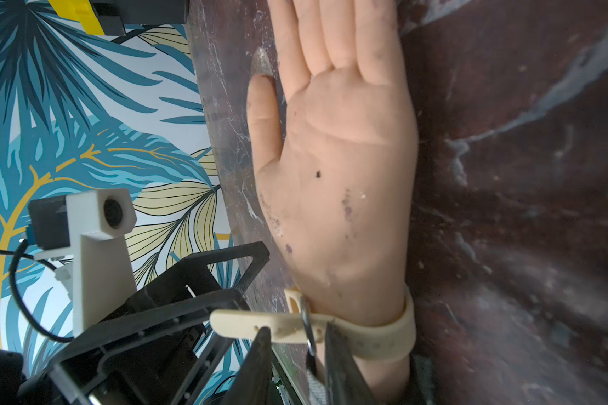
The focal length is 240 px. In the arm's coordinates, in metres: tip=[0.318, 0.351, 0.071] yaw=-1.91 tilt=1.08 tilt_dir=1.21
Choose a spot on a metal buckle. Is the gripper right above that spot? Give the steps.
Metal buckle: pixel (305, 324)
Where the gripper would land: (301, 337)
Offset right in the picture ≈ 0.001 m
Offset up in the picture ≈ 0.004 m
Picture right, in the arm's axes = (cos(yaw), sin(yaw)) = (cos(-1.91), sin(-1.91)) = (-0.333, -0.943)
Picture up, in the arm's axes = (-sin(yaw), cos(yaw)) = (0.943, -0.333)
Move = offset right × picture right + offset up × picture up = 0.001 × (-0.333, -0.943) + 0.004 × (0.943, -0.333) = (0.003, -0.002) m
New position = tip + move = (0.318, 0.351) + (0.003, -0.002) = (0.321, 0.349) m
Length of the move = √(0.003² + (-0.002)²) = 0.004 m
Lined up (within 0.02 m)? 0.004 < 0.02, so yes
